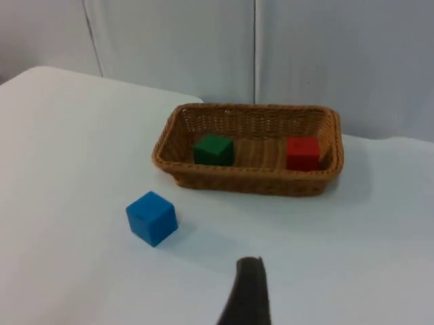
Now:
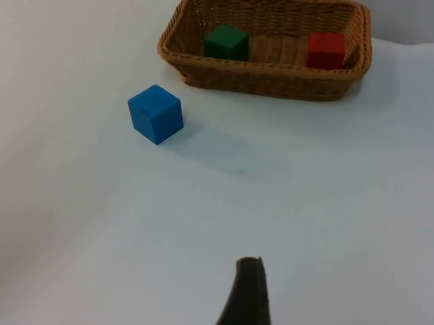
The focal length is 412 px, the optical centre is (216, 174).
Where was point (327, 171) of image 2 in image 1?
[313, 266]
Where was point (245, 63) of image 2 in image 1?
[231, 169]
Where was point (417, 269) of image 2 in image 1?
out of view
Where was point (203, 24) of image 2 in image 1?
[192, 130]
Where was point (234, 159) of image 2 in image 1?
[226, 258]
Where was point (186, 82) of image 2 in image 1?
[178, 184]
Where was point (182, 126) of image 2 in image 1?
[176, 228]
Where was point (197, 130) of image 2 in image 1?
[190, 230]
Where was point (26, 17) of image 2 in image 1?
[30, 130]
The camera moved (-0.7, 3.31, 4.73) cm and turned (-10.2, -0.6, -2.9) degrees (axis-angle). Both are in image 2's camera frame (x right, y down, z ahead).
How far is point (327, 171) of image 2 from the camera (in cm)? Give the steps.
Match in image 1: (313, 266)
Lens distortion: small
Corrected for the turn = (313, 266) rotated by (10.2, 0.6, 2.9) degrees = (312, 196)
Shift in y = 196 - 171 = 25 px
Pixels from centre = 196 - 174 = 22 px
Depth = (focal length * move down - pixels from centre * move ahead) / shift = (412 * 3.31 - 22 * 4.73) / 25 = (1363.72 - 104.06) / 25 = 1259.66 / 25 = 50.4 cm
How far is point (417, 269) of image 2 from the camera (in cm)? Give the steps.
Match in image 1: out of view, so can't triangulate
Estimated depth ~ 42.3 cm
